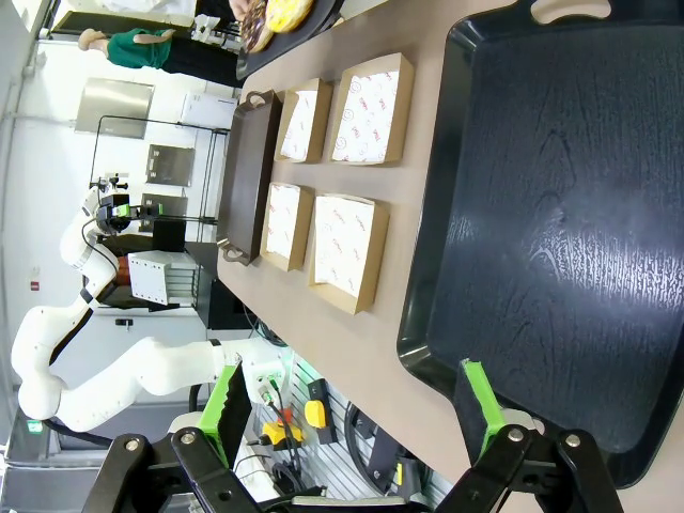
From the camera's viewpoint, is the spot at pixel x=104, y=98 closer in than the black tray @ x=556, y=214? No.
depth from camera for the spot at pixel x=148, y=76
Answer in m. 3.224 m.
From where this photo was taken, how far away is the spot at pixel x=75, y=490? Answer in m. 2.676 m.
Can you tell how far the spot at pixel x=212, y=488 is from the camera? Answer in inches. 2.8 in.
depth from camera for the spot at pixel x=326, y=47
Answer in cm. 62.6 cm.
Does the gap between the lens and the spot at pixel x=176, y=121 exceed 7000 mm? No.
